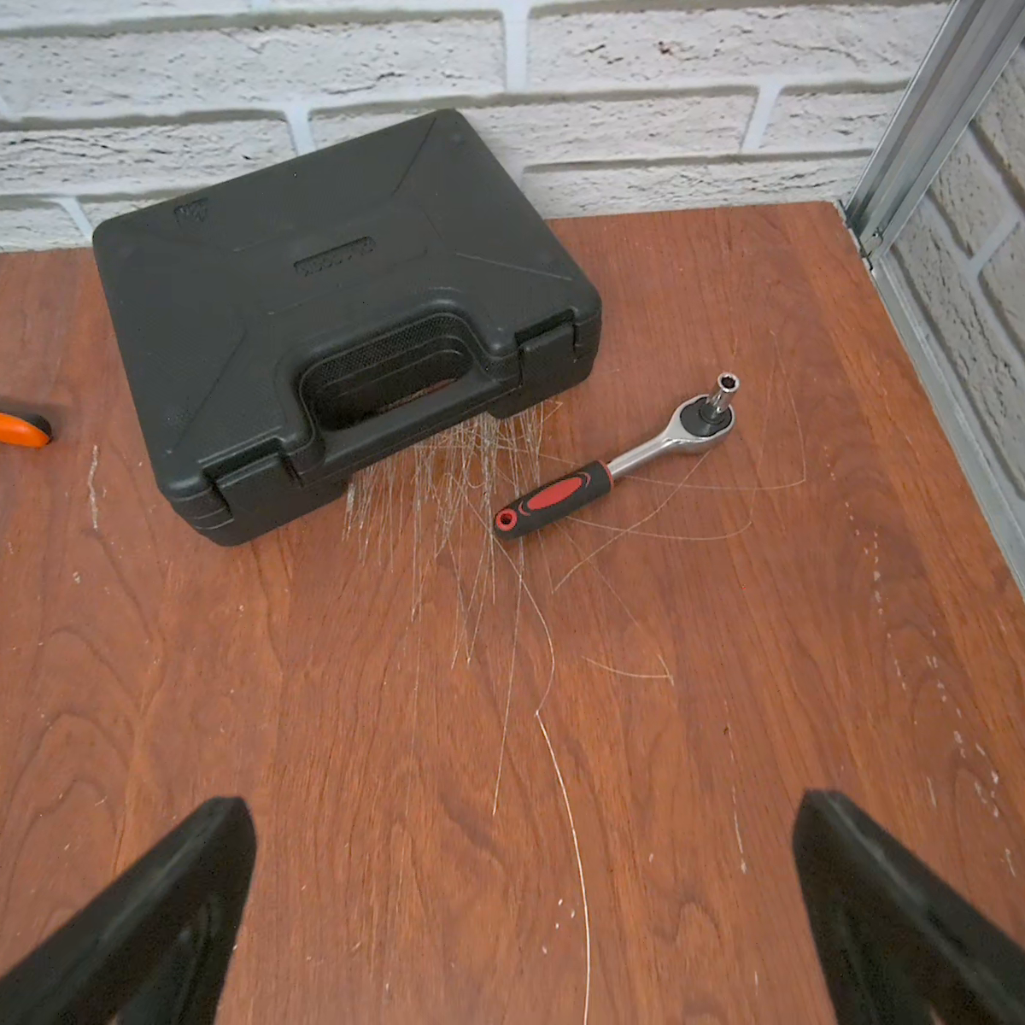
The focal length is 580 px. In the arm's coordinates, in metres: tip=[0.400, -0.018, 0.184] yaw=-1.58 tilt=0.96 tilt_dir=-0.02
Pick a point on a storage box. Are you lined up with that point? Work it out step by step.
Storage box: at (352, 296)
Where the gripper would land if lowered vertically: (532, 839)
Offset right in the image ≈ -0.098 m
Offset up in the image ≈ 0.234 m
Image right, in the arm's axes = (cos(yaw), sin(yaw)) = (cos(-1.58), sin(-1.58)) = (-0.009, -1.000)
Image up, in the arm's axes = (-sin(yaw), cos(yaw)) = (1.000, -0.009)
Move = offset right × image right + offset up × image up = -0.098 × (-0.009, -1.000) + 0.234 × (1.000, -0.009) = (0.235, 0.096) m
Goal = tip + move = (0.400, -0.018) + (0.235, 0.096) = (0.635, 0.078) m
Length of the move = √(0.235² + 0.096²) = 0.254 m
Lined up (within 0.02 m)? 0.254 ≥ 0.02, so no
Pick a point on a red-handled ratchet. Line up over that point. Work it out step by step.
Red-handled ratchet: at (705, 418)
Where the gripper would land if lowered vertically: (532, 839)
Offset right in the image ≈ 0.096 m
Offset up in the image ≈ 0.198 m
Image right, in the arm's axes = (cos(yaw), sin(yaw)) = (cos(-1.58), sin(-1.58)) = (-0.009, -1.000)
Image up, in the arm's axes = (-sin(yaw), cos(yaw)) = (1.000, -0.009)
Move = offset right × image right + offset up × image up = 0.096 × (-0.009, -1.000) + 0.198 × (1.000, -0.009) = (0.197, -0.098) m
Goal = tip + move = (0.400, -0.018) + (0.197, -0.098) = (0.597, -0.116) m
Length of the move = √(0.197² + (-0.098)²) = 0.220 m
Already lined up (within 0.02 m)? 0.220 ≥ 0.02, so no
